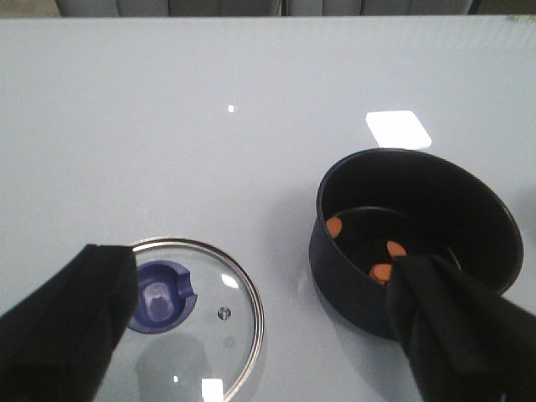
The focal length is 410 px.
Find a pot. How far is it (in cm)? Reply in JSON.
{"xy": [352, 286], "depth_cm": 32.8}
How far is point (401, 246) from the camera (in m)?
0.43
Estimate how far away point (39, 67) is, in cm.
60.9
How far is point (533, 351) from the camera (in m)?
0.07
